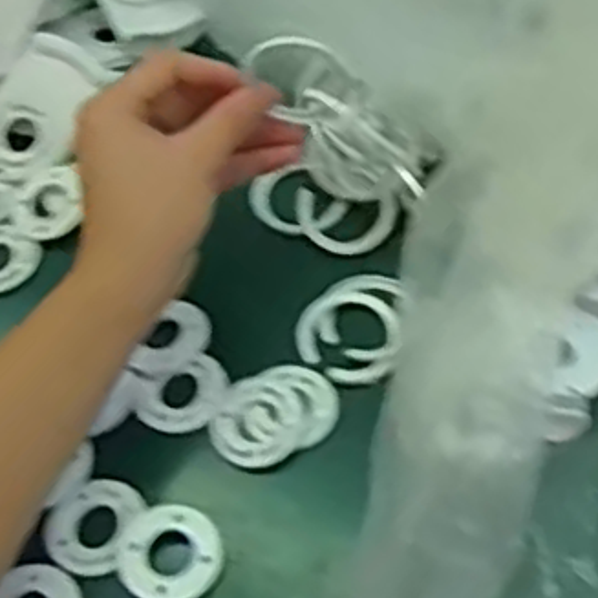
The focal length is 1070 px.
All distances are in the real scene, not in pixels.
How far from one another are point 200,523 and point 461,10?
30.8cm

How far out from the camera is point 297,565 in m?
0.482

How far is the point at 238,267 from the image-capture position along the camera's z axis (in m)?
0.596

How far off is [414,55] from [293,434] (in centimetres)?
21.6

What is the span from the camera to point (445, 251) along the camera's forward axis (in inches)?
19.06

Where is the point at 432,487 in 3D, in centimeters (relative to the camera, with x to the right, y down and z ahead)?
(5.7, 8.0, 45.3)

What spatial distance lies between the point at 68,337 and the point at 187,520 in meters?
0.100

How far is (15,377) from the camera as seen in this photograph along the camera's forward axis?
17.88 inches

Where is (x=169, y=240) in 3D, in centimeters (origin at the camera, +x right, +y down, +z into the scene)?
(-5.8, -2.6, 48.5)

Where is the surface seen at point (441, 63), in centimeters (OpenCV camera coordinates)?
(7.7, -12.8, 57.3)

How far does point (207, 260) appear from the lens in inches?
23.97

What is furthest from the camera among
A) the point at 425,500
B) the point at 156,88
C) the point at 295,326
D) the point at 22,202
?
the point at 22,202

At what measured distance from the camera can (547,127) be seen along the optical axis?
20.89 inches

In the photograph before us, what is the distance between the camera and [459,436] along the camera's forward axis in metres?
0.477

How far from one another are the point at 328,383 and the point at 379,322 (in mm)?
44

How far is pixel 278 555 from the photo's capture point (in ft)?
1.592

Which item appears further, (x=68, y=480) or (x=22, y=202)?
(x=22, y=202)

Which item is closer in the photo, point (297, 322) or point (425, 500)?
point (425, 500)

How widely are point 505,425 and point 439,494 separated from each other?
0.046 metres

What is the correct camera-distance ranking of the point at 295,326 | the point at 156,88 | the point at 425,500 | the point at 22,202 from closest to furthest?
the point at 425,500 → the point at 156,88 → the point at 295,326 → the point at 22,202

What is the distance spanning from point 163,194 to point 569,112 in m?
0.211

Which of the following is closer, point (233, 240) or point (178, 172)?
point (178, 172)

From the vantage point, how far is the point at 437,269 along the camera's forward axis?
0.486 metres
